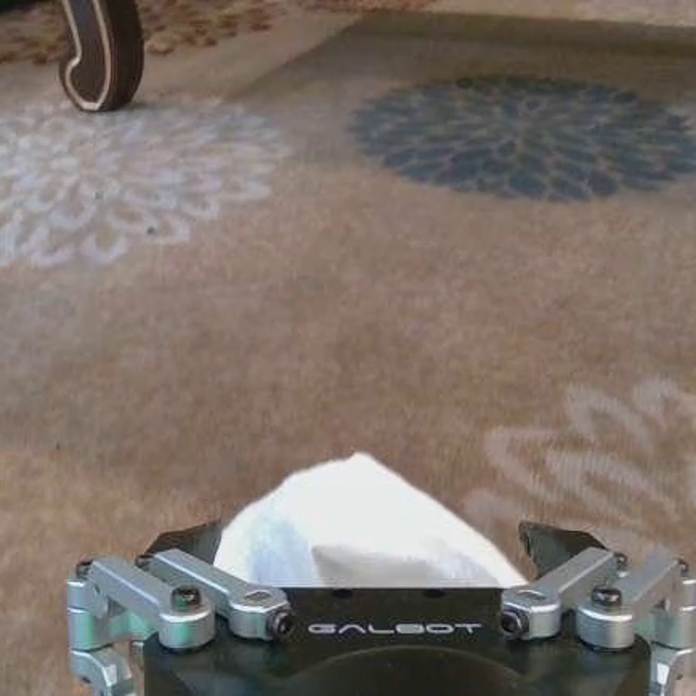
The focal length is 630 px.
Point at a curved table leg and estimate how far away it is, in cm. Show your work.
Location: (101, 71)
Edge pixels: (69, 56), (141, 56)
Size in the image = 141 - 69 = 72 px
Real size ≈ 8.2 cm
Distance from the camera = focal length * real size / size in the image = 630 * 8.2 / 72 = 71.8 cm
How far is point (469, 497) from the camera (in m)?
0.30
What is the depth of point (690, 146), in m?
0.62
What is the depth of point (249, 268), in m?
0.47
